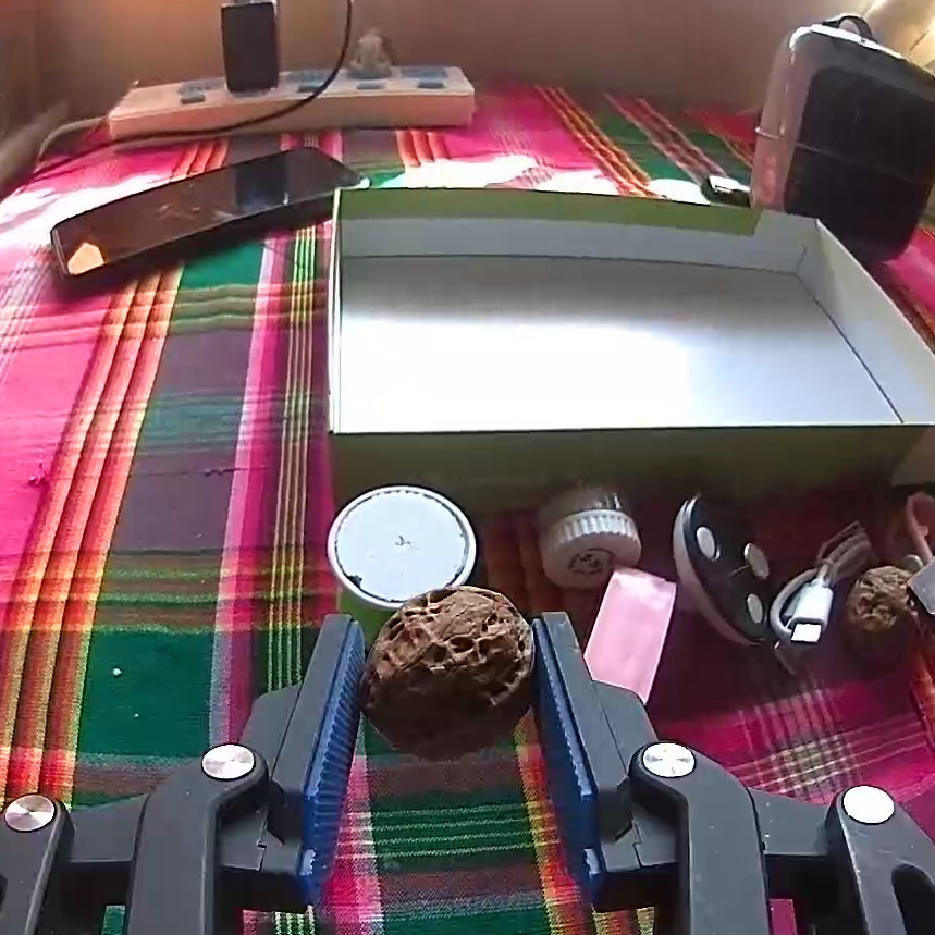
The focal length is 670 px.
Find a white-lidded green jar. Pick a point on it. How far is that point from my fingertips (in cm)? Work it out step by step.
Where the fingertips would meet: at (441, 637), depth ≈ 13.1 cm
White-lidded green jar: at (402, 543), depth ≈ 15.4 cm
Ahead = object depth - fingertip depth = 15.4 - 13.1 = 2.3 cm
Right of the fingertips ≈ -0.9 cm
Down from the fingertips ≈ -1.6 cm
Total distance = sqrt(ahead^2 + right^2 + down^2) = sqrt(2.3^2 + (-0.9)^2 + (-1.6)^2) = 2.9 cm
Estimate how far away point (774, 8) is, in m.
0.47
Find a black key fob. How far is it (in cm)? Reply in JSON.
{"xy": [725, 573], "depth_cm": 16.5}
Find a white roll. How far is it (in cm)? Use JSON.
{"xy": [587, 534], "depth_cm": 16.5}
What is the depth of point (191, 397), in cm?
22.6
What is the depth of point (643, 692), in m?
0.14
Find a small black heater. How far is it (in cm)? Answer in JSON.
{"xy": [852, 142], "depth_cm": 29.0}
